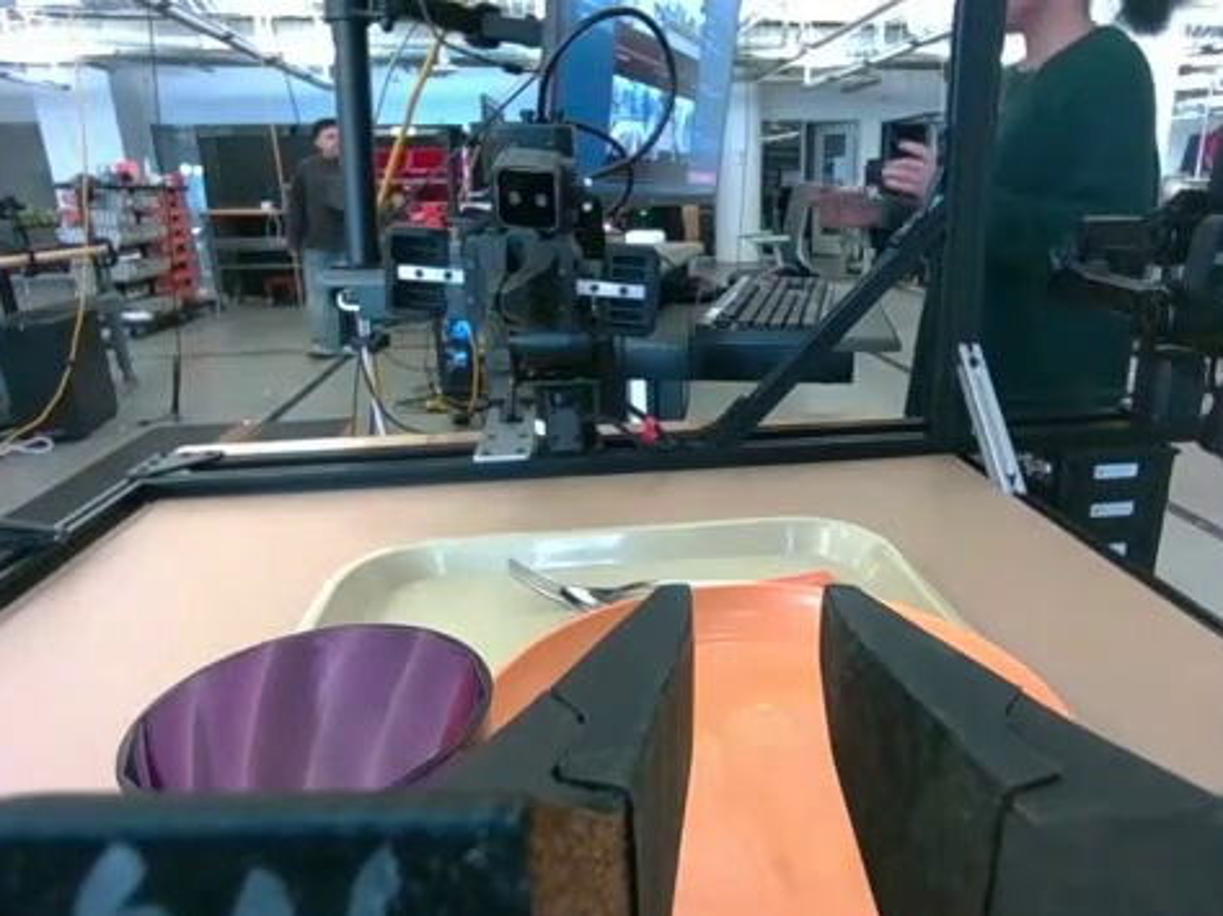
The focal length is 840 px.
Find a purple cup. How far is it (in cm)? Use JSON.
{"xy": [340, 710], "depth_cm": 24.4}
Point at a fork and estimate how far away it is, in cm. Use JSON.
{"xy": [546, 586], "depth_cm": 52.8}
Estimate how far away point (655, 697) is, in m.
0.074
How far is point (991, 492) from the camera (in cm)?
68.2
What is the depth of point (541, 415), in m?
0.763
